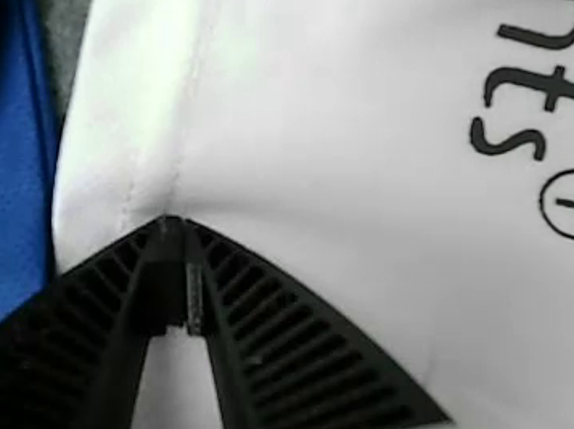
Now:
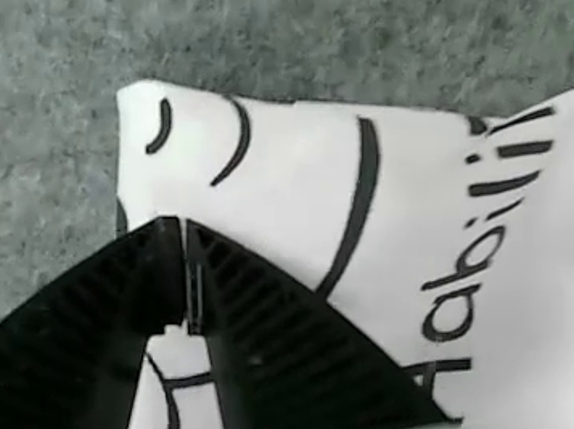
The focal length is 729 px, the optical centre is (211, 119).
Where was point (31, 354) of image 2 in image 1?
on the gripper
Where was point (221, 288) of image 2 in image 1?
on the gripper
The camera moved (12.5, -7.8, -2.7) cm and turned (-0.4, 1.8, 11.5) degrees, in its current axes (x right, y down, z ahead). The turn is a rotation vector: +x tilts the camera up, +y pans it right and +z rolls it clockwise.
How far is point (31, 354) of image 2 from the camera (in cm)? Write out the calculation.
Same point in image 1: it moves with the camera, so can't triangulate
Depth ≈ 9.5 cm
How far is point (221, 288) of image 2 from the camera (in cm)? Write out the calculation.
Same point in image 1: it moves with the camera, so can't triangulate
Depth ≈ 11.1 cm
